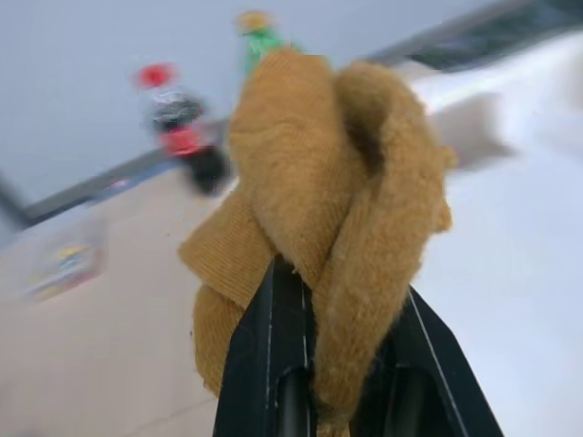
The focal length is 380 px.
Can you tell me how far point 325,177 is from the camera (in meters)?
0.08

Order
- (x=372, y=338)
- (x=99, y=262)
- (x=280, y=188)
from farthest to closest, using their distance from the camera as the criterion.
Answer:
(x=99, y=262) → (x=280, y=188) → (x=372, y=338)

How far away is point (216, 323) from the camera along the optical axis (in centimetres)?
10.7

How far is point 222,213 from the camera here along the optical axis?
0.10 meters

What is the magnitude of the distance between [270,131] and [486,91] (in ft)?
0.69

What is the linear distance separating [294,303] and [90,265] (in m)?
0.45

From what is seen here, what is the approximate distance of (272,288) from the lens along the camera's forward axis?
6.8cm

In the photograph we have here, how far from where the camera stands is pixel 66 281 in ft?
1.45

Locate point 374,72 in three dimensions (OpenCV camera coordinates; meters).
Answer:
(0.019, -0.033, 0.085)

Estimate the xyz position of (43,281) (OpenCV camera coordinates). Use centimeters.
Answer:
(-31.3, 7.9, 46.1)

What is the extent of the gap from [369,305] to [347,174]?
0.106ft

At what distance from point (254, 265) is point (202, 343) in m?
0.04

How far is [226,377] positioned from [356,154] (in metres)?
0.05

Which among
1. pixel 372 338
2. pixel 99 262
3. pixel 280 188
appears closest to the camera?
pixel 372 338

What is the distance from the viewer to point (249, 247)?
0.09 m

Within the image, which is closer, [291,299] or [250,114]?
[291,299]

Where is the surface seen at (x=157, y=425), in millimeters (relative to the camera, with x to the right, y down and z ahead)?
(-95, 147, 260)

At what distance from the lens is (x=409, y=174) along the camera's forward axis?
6.2cm

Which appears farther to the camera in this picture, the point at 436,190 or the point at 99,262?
the point at 99,262

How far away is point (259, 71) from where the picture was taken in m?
0.10

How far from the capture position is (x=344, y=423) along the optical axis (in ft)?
0.21

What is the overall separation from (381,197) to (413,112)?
0.02 metres

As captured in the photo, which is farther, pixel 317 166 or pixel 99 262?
pixel 99 262
